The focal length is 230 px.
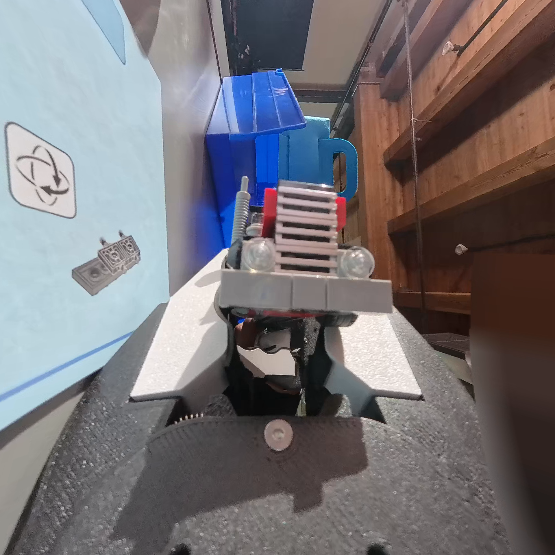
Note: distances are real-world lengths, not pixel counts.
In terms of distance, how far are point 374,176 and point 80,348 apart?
4.745 meters

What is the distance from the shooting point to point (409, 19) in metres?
3.282

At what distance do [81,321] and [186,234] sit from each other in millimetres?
110

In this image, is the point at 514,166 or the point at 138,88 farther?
the point at 514,166

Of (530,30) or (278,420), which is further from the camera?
(530,30)

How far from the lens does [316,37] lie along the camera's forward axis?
3.560m

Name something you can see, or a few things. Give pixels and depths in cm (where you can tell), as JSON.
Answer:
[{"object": "blue mug", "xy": [339, 162]}, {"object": "light blue instruction booklet", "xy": [75, 180], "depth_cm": 6.2}, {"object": "lego truck", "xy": [306, 255], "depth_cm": 7.4}, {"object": "blue bin", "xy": [255, 126], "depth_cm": 24.0}]

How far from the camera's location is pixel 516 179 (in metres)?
2.029

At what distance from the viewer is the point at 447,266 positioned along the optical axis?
10.402ft

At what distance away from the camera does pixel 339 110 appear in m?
4.968

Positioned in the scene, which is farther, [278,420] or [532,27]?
[532,27]

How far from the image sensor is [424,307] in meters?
2.820

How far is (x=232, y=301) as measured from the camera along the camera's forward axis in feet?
0.213

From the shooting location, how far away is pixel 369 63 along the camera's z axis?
13.446 feet

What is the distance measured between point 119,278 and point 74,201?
2.8 centimetres

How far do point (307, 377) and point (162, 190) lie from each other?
169 millimetres

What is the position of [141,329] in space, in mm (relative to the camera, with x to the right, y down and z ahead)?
(-47, 18, 81)

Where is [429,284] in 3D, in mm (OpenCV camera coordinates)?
(2290, 98, 3497)
